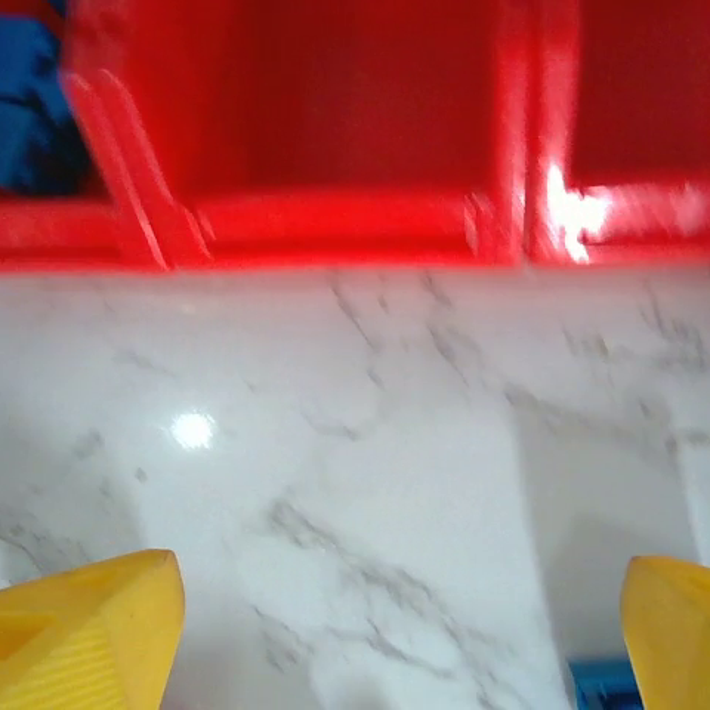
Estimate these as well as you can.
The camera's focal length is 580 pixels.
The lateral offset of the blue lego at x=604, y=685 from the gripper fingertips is 6 cm to the right.
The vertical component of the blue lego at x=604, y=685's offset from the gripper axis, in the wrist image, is 9 cm down.
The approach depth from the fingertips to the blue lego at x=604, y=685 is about 4 cm.
